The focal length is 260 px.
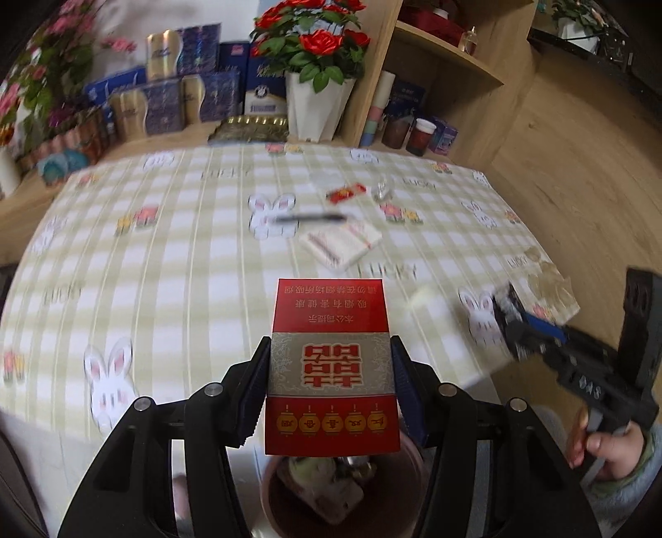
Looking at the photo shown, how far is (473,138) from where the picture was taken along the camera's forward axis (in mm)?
664

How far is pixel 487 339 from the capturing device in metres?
0.30

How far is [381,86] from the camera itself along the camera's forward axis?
508mm

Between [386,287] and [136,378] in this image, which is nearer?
[136,378]

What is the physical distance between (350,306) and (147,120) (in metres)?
0.80

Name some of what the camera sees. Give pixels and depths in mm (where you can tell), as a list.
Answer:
- red cigarette pack (331,364): 108 mm
- round bin (289,513)

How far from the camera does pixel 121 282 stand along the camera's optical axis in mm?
241

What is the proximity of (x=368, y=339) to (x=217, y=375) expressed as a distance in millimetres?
171

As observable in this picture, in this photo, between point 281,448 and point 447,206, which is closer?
point 281,448

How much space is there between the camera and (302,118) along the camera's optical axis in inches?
21.43

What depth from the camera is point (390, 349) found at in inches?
4.51

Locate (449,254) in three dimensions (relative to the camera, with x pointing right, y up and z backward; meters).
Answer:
(0.203, 0.035, -0.395)

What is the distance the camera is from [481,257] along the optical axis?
1.361 ft

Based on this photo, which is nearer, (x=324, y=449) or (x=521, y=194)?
(x=324, y=449)

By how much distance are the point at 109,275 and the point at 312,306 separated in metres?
0.30

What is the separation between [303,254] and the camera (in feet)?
1.07

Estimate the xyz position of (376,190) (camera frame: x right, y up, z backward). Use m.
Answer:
(0.091, 0.161, -0.461)

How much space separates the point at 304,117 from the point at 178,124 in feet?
1.24
